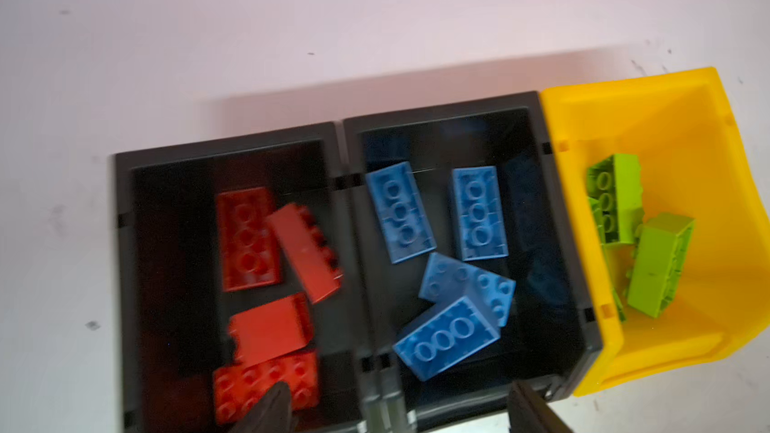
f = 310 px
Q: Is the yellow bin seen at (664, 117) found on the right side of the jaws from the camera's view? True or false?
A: True
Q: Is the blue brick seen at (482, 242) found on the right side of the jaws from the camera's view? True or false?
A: True
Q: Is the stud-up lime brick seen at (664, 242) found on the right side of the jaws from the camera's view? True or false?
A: True
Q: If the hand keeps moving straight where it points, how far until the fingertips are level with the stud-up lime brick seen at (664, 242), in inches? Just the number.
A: 4.5
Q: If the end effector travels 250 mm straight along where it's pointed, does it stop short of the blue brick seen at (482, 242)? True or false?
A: False
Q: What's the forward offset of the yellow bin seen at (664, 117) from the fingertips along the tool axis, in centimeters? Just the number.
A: 16.7
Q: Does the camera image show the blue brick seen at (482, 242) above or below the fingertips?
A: Above
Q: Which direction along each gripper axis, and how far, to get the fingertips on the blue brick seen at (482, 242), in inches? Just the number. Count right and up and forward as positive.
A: 2.5, -0.9, 5.3
